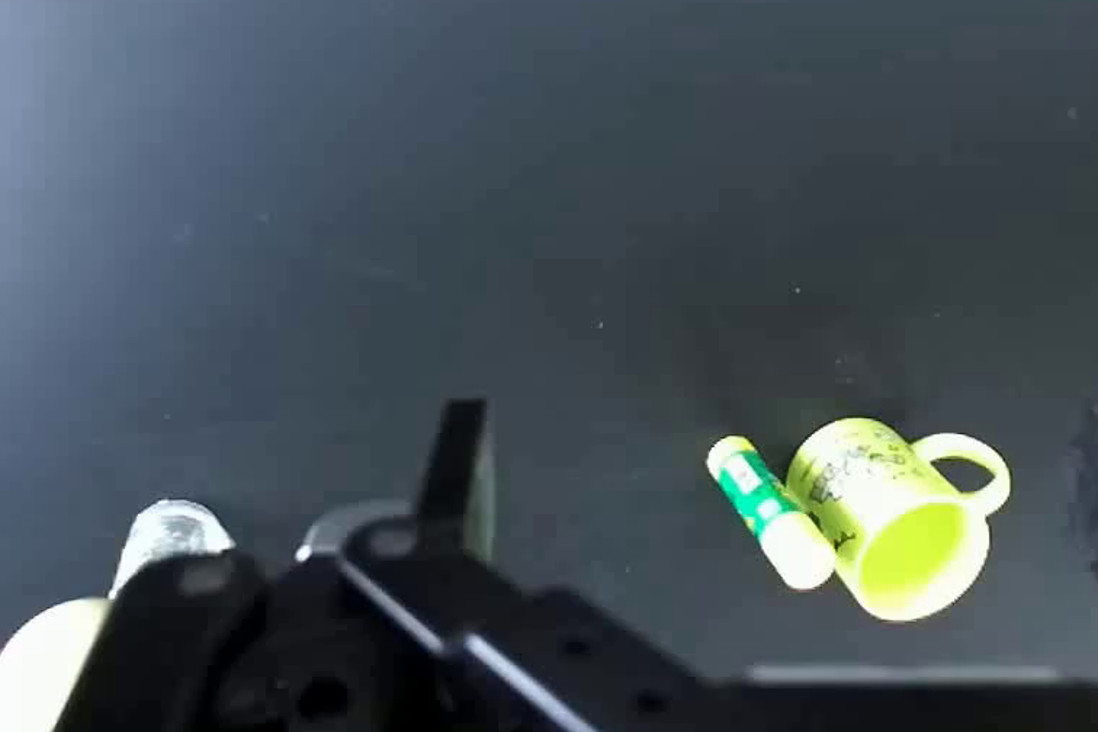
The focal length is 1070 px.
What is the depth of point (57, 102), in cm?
48.2
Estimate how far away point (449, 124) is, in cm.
53.3
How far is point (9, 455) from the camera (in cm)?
54.3
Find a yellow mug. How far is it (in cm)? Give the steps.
Position in the image: (905, 529)
Endpoints: (875, 616), (905, 442)
Size in the image = sqrt((905 - 875)**2 + (616 - 442)**2) = 177 px
Actual size ~ 10.6 cm
Depth = focal length * actual size / size in the image = 1070 * 10.6 / 177 = 64.1 cm
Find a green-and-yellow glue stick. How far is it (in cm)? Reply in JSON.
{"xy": [795, 546], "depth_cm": 58.0}
